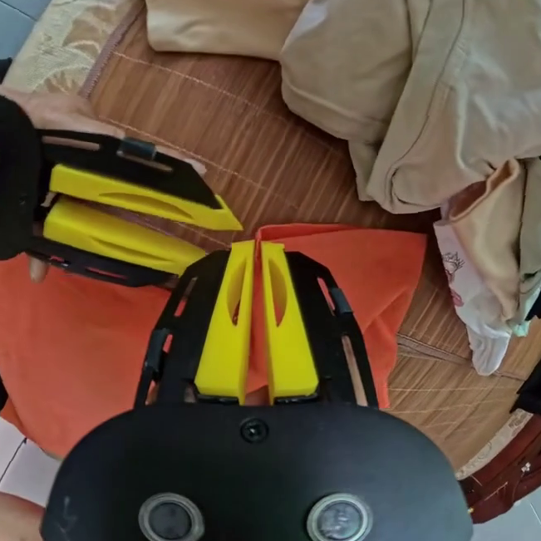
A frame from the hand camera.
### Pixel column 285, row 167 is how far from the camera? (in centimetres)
21

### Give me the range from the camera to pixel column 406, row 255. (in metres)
0.24

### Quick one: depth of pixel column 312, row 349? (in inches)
3

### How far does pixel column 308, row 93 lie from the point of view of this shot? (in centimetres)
15

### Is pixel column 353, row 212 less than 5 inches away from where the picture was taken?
no

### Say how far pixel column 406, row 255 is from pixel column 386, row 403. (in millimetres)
270

